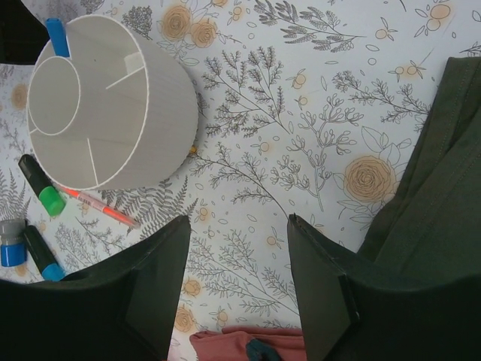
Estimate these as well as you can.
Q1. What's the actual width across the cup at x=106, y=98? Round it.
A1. 14 centimeters

